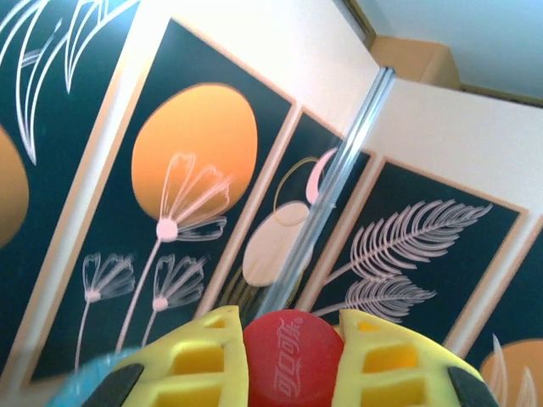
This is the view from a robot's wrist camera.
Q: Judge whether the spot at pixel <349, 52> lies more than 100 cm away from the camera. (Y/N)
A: N
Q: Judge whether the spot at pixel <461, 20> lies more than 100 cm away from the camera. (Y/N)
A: Y
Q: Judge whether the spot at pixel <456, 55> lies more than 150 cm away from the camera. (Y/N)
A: Y
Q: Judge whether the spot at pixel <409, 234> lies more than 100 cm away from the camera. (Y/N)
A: N
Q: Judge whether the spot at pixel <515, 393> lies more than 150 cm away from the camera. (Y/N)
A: N
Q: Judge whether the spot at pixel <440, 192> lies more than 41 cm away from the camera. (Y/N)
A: Y
